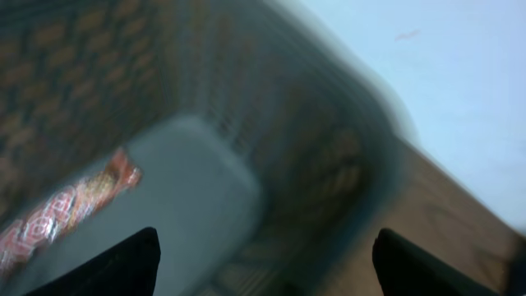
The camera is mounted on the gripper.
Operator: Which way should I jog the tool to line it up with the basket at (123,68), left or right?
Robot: left
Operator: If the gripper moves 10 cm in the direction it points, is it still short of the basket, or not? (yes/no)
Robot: Yes
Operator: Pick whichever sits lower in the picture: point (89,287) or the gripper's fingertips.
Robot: Point (89,287)
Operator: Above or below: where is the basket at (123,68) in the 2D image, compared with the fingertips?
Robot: Above
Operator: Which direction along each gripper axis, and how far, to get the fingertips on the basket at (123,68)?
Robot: Left: 15.7 cm, then up: 2.2 cm, then forward: 23.3 cm
